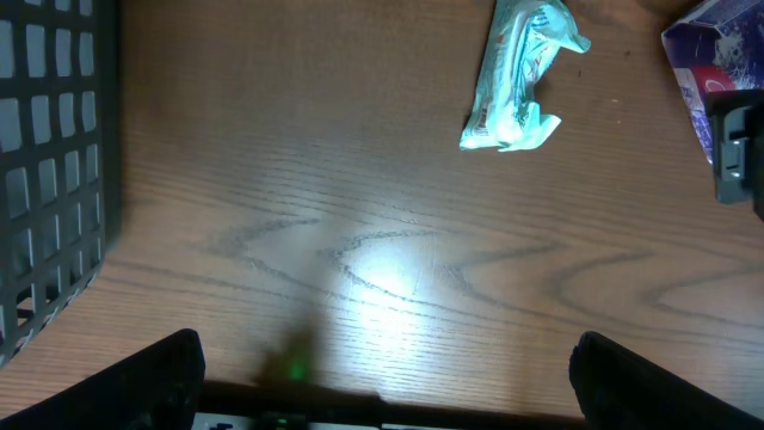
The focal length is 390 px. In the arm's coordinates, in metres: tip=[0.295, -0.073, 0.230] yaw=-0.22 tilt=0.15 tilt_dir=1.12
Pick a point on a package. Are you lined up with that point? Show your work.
Package: pixel (534, 29)
Going straight down, the gripper lands at: (374, 168)
Error right in the image ≈ 0.101 m
Error up in the image ≈ 0.100 m
Image right, in the arm's axes = (cos(yaw), sin(yaw)) = (cos(-0.22), sin(-0.22)) = (0.976, -0.218)
Image up, in the arm's axes = (-sin(yaw), cos(yaw)) = (0.218, 0.976)
Move = error right * image right + error up * image up = 0.101 * (0.976, -0.218) + 0.100 * (0.218, 0.976) = (0.120, 0.076) m
New position = tip + move = (0.295, -0.073) + (0.120, 0.076) = (0.415, 0.003) m
Distance to move = sqrt(0.120^2 + 0.076^2) = 0.142 m
Lined up (within 0.02 m)? 0.142 >= 0.02, so no
